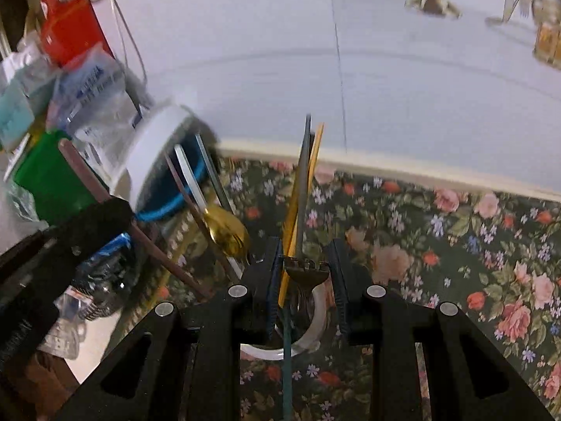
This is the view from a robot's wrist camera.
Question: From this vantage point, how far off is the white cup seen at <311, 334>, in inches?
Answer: 6.5in

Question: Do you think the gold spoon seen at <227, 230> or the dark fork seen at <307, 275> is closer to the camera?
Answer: The dark fork

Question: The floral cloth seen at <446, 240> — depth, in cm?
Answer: 27.7cm

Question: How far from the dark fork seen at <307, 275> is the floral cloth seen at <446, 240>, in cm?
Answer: 25.5cm

